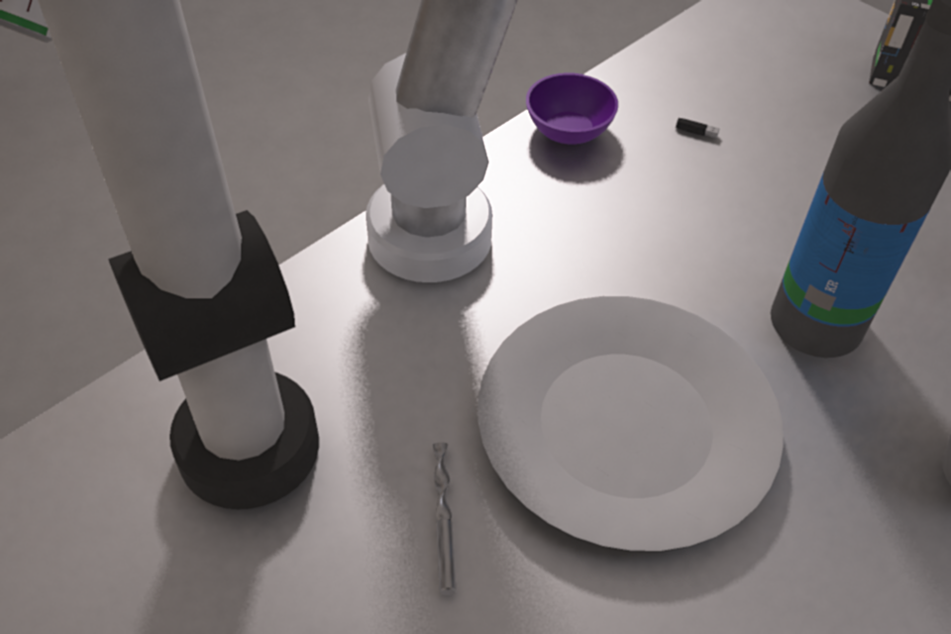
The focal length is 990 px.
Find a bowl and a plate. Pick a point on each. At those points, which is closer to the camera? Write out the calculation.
Bowl: pixel (572, 107), depth ≈ 97.1 cm
Plate: pixel (630, 423), depth ≈ 73.9 cm
Depths: 73.9 < 97.1
Closer to the camera: plate
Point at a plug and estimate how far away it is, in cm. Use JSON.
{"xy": [696, 128], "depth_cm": 95.1}
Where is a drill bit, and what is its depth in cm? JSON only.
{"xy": [444, 525], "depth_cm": 67.5}
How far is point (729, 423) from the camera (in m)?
0.735
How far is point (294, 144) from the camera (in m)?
1.993
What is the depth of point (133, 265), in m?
0.552
